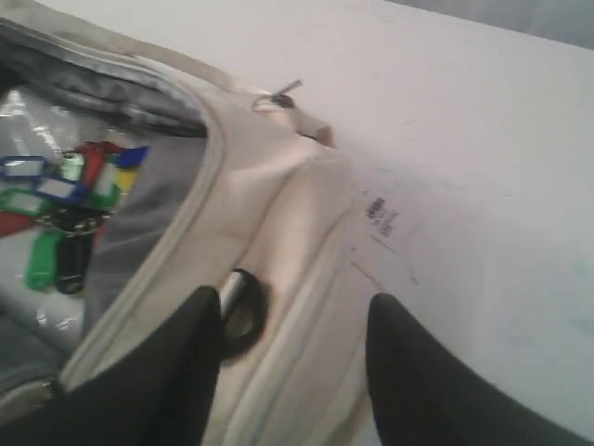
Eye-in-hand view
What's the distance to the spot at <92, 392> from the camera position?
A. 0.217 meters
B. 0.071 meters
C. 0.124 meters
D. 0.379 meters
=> B. 0.071 meters
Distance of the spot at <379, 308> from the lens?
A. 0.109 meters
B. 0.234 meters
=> A. 0.109 meters
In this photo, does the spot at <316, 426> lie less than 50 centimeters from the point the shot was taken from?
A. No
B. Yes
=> B. Yes
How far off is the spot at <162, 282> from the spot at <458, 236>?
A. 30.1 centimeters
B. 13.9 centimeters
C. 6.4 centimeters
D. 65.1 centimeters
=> A. 30.1 centimeters
